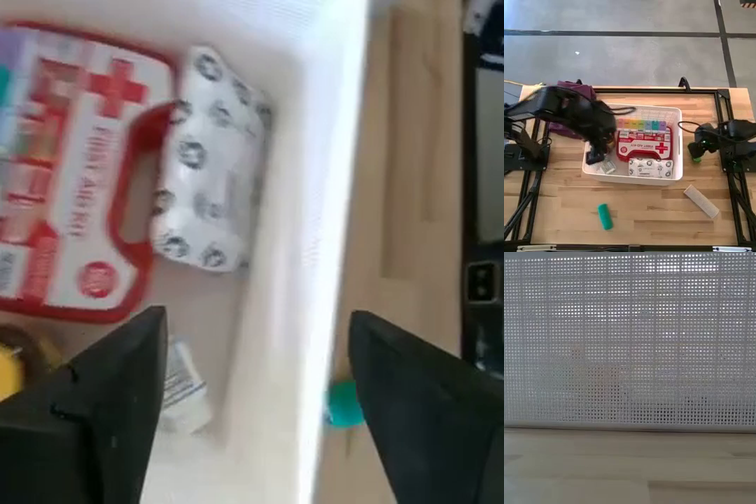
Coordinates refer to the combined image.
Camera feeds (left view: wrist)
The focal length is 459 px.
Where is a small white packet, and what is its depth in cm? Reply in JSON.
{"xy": [185, 391], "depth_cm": 40.0}
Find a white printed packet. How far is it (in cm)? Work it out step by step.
Location: (213, 156)
Endpoints: (196, 266), (228, 64)
Span in pixels = sqrt((228 - 196)^2 + (266 - 64)^2) = 205 px
Actual span ≈ 18.2 cm
Distance from the camera = focal length * actual span / span in pixels = 459 * 18.2 / 205 = 40.8 cm
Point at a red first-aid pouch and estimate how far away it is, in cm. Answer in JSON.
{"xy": [57, 187], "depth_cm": 37.0}
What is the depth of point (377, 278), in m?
0.494
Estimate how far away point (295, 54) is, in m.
0.392
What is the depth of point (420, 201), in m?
0.515
